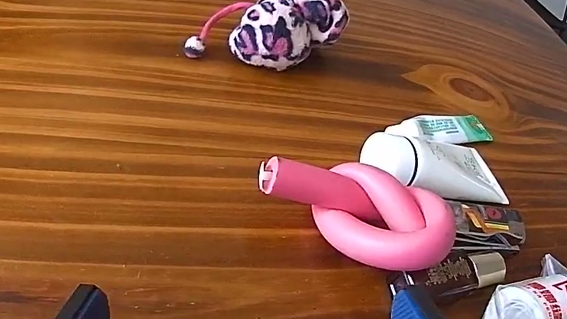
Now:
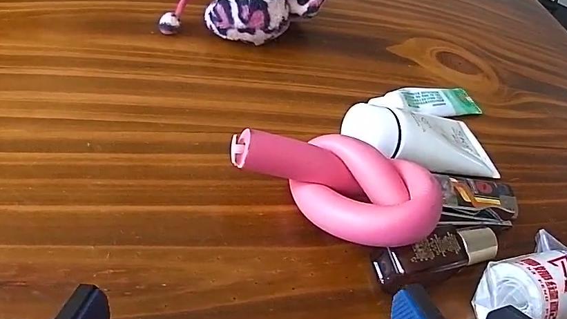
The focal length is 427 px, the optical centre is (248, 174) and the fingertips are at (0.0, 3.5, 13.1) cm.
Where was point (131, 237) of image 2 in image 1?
[160, 257]
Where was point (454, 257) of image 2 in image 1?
[465, 281]
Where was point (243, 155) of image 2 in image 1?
[270, 181]
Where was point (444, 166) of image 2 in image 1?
[456, 192]
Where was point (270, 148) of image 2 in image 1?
[295, 175]
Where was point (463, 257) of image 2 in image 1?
[473, 281]
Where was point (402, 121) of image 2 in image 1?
[419, 150]
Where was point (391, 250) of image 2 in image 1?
[406, 273]
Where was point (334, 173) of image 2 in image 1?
[355, 200]
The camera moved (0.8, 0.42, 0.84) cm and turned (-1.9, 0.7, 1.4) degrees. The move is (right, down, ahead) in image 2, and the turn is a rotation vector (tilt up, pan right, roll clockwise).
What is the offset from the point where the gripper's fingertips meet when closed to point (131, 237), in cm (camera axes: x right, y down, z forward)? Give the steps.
In image 1: (160, 257)
Lens distortion: small
Corrected for the turn = (160, 257) rotated by (1.9, -0.7, -1.4) degrees = (157, 245)
Shift in x = 157 - 131 = 26 px
Pixels from centre = 157 - 248 = -91 px
Depth = (focal length * move right - pixels from centre * move ahead) / shift = (427 * 0.8 - (-91) * 0.84) / 26 = (341.6 - (-76.44)) / 26 = 418.04 / 26 = 16.1 cm
Right of the camera: about -4.6 cm
Down from the camera: about 2.5 cm
Offset = (right, down, depth) - fingertips = (-4.6, 2.5, 16.1) - (0.0, 3.5, 13.1) = (-4.6, -1.0, 3.0) cm
Would the fingertips close on that exact spot? no
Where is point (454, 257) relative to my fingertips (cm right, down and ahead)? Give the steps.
In image 1: (465, 281)
Lens distortion: too large to triangulate
Depth by eye: about 15.5 cm
Right of the camera: about 8.3 cm
Down from the camera: about 3.4 cm
Offset = (right, down, depth) - fingertips = (8.3, 3.4, 15.5) - (0.0, 3.5, 13.1) = (8.3, -0.1, 2.4) cm
Would the fingertips close on that exact spot? no
